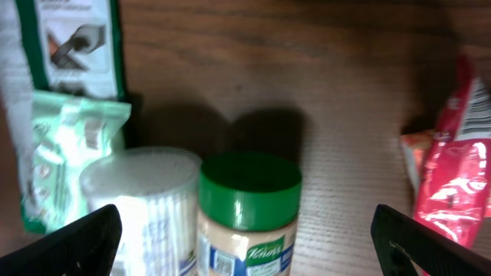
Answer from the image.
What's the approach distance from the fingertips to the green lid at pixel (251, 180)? approx. 1.9 in
